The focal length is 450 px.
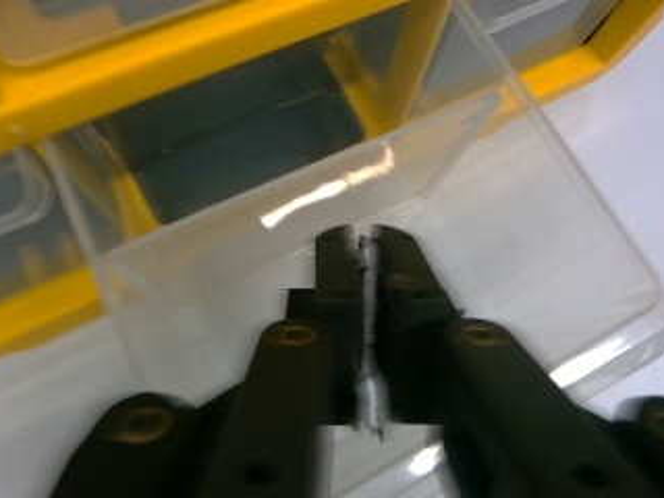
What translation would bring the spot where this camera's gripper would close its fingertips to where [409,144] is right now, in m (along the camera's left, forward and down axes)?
(-0.015, 0.017, -0.032)

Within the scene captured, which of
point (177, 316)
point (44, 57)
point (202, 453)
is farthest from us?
point (177, 316)

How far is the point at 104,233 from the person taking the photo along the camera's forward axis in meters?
0.12

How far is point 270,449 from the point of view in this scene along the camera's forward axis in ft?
0.17

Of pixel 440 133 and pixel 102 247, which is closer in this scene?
pixel 102 247

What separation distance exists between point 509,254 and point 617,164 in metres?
0.08

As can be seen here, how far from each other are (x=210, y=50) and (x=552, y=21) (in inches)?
6.17

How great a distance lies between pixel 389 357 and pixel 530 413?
2.8cm

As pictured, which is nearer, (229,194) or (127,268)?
(127,268)

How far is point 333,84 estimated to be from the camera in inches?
8.30

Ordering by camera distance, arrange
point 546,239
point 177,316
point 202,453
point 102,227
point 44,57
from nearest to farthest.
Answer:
point 202,453, point 44,57, point 102,227, point 177,316, point 546,239

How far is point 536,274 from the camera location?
0.22m

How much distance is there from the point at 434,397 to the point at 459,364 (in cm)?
1.5

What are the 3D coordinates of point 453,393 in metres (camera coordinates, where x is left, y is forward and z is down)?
(-0.019, 0.071, 0.023)

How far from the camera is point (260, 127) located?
20.6cm

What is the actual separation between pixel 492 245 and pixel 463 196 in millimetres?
28

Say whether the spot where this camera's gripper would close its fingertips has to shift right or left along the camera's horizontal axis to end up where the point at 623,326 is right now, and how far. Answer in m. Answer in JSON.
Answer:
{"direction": "right", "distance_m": 0.061}

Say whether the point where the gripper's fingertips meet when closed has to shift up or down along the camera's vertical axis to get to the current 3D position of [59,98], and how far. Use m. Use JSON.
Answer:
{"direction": "up", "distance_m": 0.034}

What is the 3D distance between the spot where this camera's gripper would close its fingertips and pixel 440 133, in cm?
4.8

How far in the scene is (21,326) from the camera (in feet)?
0.55

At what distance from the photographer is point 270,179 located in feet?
0.67

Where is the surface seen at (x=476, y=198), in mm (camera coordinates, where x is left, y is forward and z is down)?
(-72, 227, -25)

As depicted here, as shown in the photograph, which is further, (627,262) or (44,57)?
(627,262)

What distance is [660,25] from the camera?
276mm

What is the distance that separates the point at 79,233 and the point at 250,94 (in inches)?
4.73

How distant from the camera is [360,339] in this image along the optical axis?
0.08 meters

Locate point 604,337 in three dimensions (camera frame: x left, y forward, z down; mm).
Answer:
(-63, 105, 20)
